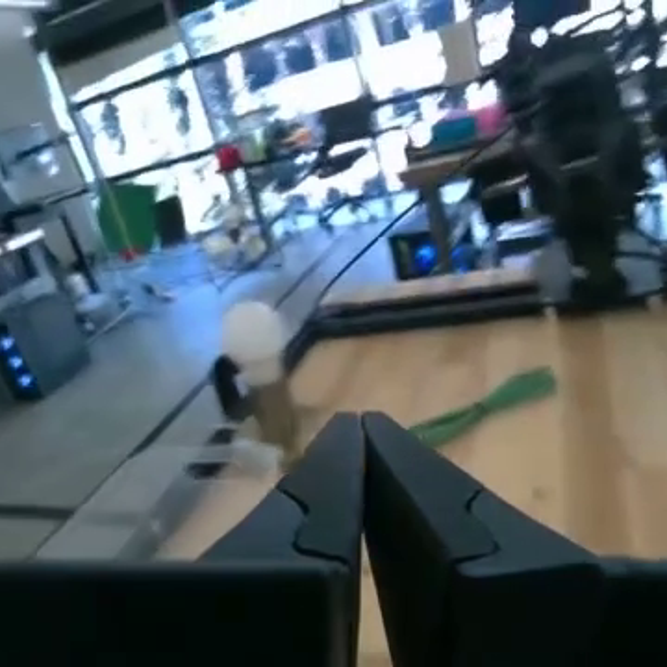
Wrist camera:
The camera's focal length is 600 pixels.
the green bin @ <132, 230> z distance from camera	198.6 in
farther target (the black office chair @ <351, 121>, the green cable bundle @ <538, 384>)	The black office chair
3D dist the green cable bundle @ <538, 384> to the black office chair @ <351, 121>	150.3 in
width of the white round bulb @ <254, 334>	2.2 in
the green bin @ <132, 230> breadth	18.8 in
